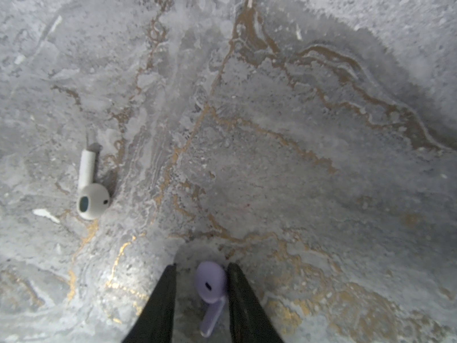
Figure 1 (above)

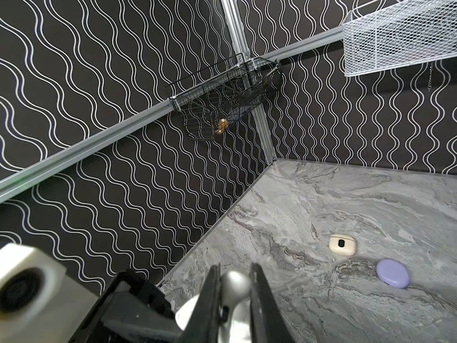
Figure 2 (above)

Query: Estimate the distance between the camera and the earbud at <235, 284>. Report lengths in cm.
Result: I'd say 8.5 centimeters.
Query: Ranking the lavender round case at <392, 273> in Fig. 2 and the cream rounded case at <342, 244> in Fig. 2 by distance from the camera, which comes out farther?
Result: I'd go with the cream rounded case.
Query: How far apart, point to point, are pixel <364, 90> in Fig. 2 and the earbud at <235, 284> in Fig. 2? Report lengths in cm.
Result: It comes to 66.8 centimeters.
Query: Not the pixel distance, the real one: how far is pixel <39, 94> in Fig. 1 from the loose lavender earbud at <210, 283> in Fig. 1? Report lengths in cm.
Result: Straight line: 12.7 centimeters.
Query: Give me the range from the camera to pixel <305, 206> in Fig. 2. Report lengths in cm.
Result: Approximately 58.4 centimeters.
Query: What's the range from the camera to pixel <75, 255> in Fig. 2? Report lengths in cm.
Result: It's 46.0 centimeters away.
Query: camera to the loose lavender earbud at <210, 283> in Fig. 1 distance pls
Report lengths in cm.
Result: Approximately 9.2 centimeters.
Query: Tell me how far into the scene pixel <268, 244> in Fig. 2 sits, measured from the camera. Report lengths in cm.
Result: Depth: 52.3 centimeters.
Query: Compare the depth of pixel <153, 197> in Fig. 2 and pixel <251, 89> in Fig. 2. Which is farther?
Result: Pixel <251, 89> in Fig. 2, I'd say.
